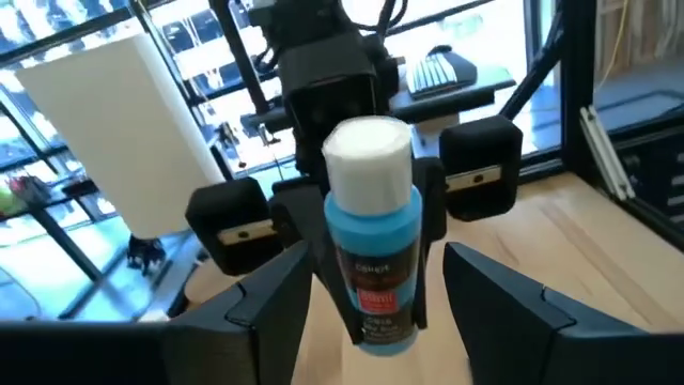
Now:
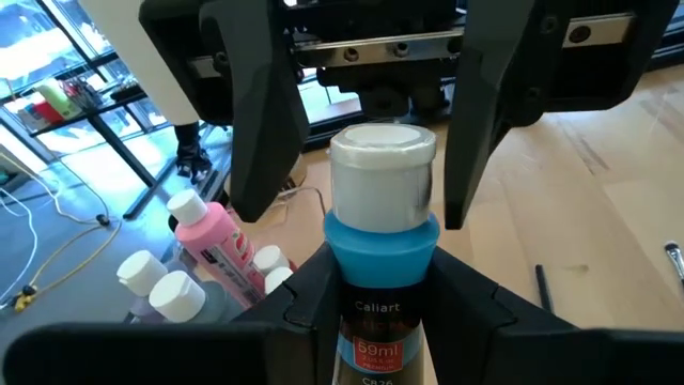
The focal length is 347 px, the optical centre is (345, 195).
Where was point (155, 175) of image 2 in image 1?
[101, 268]
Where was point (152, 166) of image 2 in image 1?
[98, 258]
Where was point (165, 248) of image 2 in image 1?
hidden
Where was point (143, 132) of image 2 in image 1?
[91, 221]
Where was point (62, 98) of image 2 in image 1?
[6, 194]
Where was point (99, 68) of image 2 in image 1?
[50, 159]
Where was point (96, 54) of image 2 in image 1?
[48, 144]
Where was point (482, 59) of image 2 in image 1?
moved
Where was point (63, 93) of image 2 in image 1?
[8, 188]
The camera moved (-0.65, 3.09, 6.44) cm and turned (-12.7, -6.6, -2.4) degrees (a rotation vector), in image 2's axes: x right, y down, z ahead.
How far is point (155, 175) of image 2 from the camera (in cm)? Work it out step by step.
Same point in image 1: (101, 268)
Lens distortion: small
With the camera's turn undone = (101, 268) rotated by (12.7, 6.6, 2.4) degrees = (159, 179)
Disparity in x = 159 - 155 = 4 px, too small to triangulate
Depth by eye: about 286.4 cm
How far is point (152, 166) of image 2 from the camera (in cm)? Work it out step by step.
Same point in image 1: (98, 258)
Lens distortion: small
With the camera's turn undone = (98, 258) rotated by (12.7, 6.6, 2.4) degrees = (156, 170)
Disparity in x = 156 - 152 = 4 px, too small to triangulate
Depth by eye: about 302.2 cm
